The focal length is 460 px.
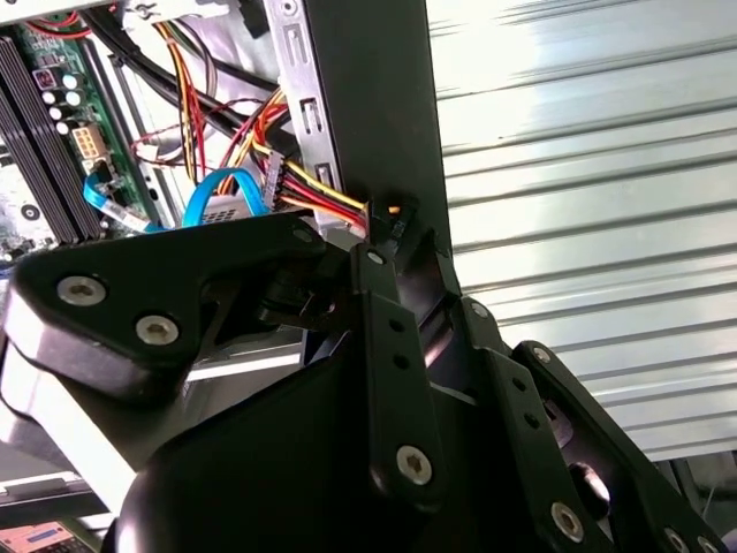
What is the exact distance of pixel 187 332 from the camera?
7.4 cm

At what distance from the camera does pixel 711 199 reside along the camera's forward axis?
0.355 metres

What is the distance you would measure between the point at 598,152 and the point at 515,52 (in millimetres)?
99

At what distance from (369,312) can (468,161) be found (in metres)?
0.266

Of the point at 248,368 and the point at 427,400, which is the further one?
the point at 248,368

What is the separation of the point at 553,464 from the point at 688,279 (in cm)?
39.6

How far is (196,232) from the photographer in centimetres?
9.6

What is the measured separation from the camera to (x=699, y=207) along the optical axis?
0.358 meters

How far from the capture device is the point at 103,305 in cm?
7.1

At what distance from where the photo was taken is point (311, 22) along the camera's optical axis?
0.137m

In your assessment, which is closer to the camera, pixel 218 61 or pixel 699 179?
pixel 218 61

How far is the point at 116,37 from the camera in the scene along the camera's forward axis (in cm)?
23.3

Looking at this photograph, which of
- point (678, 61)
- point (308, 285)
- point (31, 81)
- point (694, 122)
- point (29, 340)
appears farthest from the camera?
point (694, 122)

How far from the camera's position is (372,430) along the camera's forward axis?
6.8 cm

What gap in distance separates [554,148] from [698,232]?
149 millimetres

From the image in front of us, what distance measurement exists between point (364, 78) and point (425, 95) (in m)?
0.020

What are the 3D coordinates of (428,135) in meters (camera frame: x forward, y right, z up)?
(0.153, 0.021, 0.047)

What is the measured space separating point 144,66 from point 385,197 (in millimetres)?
177

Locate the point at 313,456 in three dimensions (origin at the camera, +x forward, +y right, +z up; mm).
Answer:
(68, -8, -27)

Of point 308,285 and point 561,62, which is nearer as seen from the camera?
point 308,285

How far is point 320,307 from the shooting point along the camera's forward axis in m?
0.121

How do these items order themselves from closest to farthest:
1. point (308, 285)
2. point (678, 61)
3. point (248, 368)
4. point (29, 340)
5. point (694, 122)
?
point (29, 340) → point (308, 285) → point (248, 368) → point (678, 61) → point (694, 122)

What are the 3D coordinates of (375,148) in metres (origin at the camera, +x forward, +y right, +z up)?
(0.155, 0.003, 0.043)
